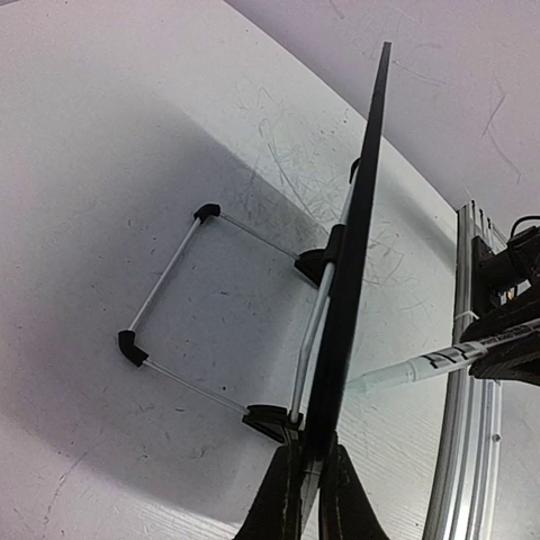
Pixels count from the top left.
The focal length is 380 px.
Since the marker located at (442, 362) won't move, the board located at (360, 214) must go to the right in the image to meet it.
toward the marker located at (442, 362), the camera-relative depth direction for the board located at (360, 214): farther
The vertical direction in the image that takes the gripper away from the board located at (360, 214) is down.
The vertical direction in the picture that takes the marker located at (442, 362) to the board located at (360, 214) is up.
